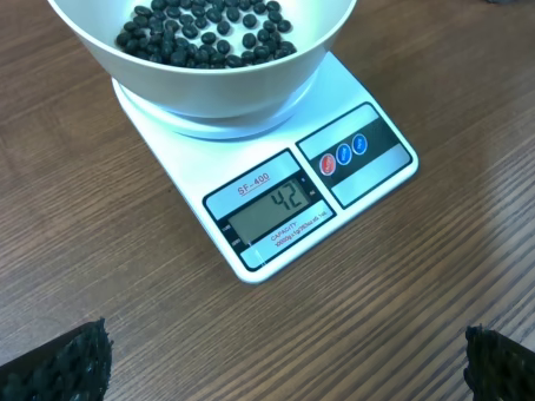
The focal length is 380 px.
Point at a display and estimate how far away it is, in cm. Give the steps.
Position in the image: (284, 202)
Edges: (237, 232), (302, 190)
Apparent size = √((302 - 237)² + (232 - 190)²) = 77 px
Physical size ≈ 5.0 cm
Depth = focal length × physical size / apparent size = 380 × 5.0 / 77 = 24.7 cm
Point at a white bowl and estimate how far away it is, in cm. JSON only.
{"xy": [218, 93], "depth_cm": 18.8}
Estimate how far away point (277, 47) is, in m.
0.262
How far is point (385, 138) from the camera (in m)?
0.271
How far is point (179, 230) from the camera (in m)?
0.250
